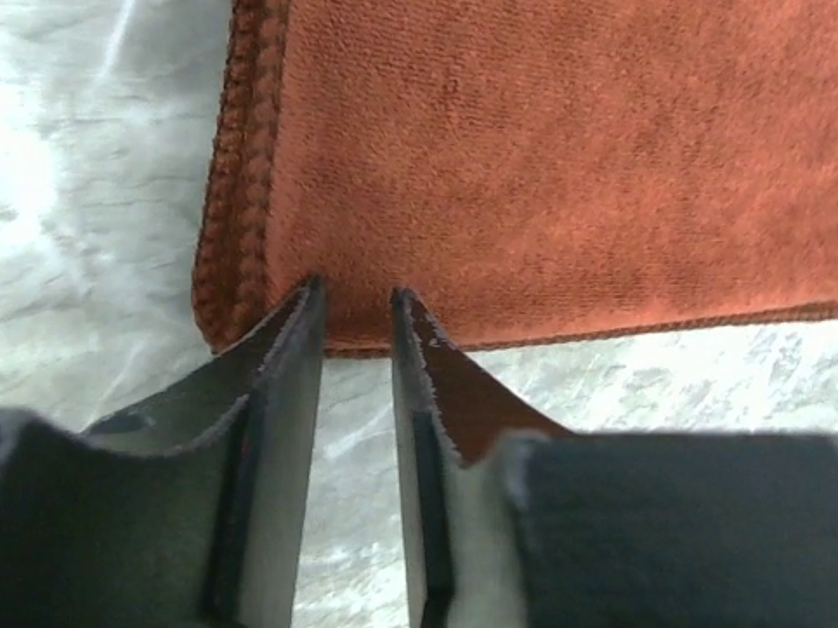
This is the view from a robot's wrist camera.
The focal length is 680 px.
Please say if the rust-brown towel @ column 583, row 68 is on the left or right of the tool.
Answer: Right
